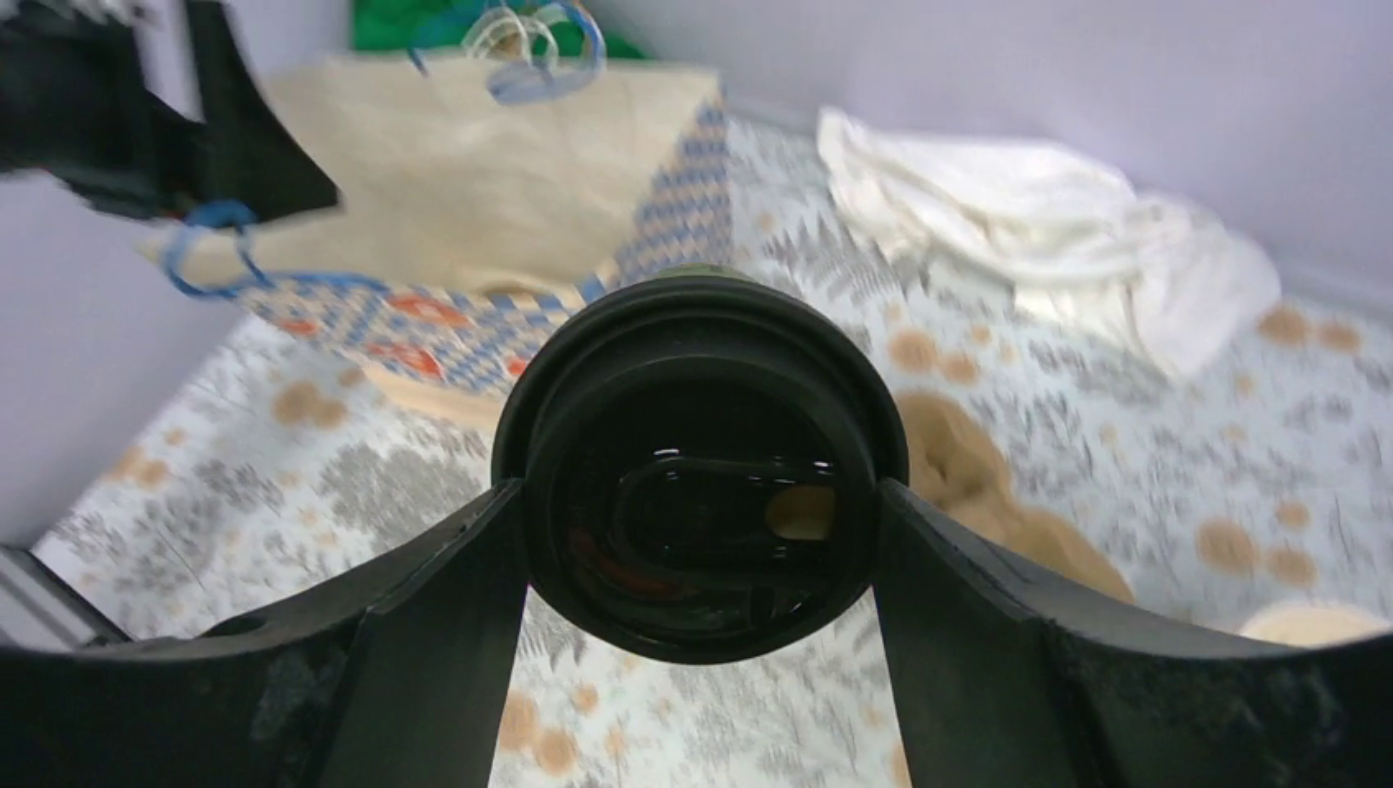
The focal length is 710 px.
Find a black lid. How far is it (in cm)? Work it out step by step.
Pixel: (698, 444)
Edges: (633, 651), (759, 286)
Span in the image = √((759 - 633)² + (651 - 286)²) = 386 px
Physical span ≈ 8.1 cm
Distance from the camera = focal length × physical span / span in the image = 710 × 8.1 / 386 = 14.9 cm
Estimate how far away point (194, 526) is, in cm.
61.7
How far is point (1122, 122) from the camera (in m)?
0.55
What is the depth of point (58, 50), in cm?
28.6
